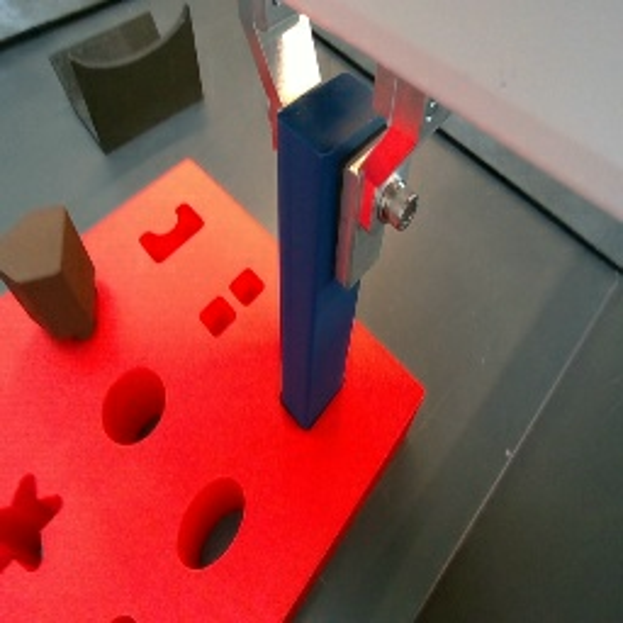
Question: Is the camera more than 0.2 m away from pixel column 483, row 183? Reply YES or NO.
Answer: YES

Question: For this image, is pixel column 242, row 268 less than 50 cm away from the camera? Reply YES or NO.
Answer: YES

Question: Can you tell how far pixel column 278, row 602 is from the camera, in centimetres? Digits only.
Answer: 17.5

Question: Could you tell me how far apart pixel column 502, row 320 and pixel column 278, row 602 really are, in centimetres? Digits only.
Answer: 23.6

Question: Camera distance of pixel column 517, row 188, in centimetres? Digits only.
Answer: 36.9

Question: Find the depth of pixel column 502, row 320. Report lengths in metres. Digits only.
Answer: 0.306

